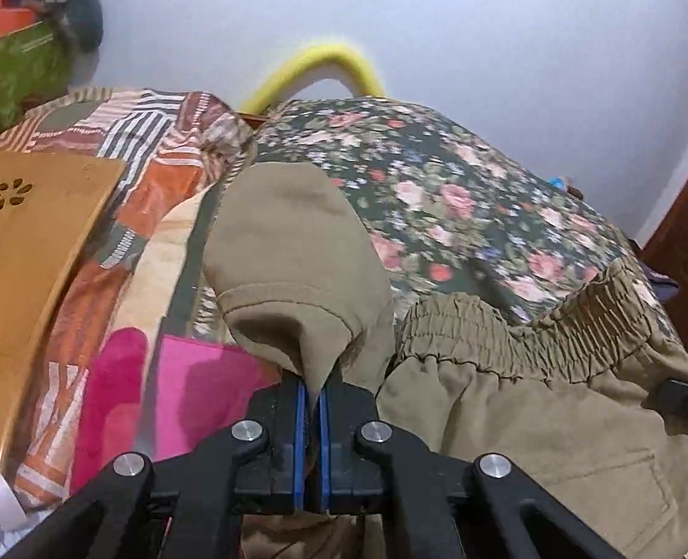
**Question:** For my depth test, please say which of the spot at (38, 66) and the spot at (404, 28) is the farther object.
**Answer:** The spot at (404, 28).

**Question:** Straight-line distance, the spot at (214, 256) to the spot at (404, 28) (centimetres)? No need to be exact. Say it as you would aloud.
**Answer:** One hundred thirty-four centimetres.

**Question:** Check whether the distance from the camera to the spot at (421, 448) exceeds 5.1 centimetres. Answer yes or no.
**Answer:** Yes.

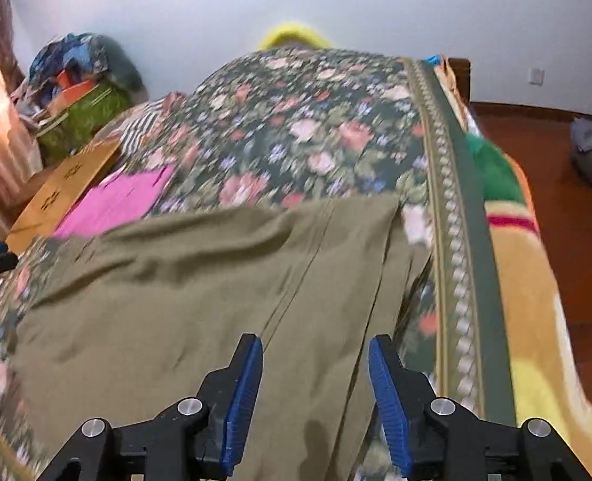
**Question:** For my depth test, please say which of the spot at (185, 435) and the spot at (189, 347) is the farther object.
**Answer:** The spot at (189, 347).

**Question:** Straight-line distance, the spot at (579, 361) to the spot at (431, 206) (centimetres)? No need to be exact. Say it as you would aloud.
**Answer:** Seventy-five centimetres.

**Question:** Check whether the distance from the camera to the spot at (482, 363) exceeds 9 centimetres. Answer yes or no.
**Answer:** Yes.

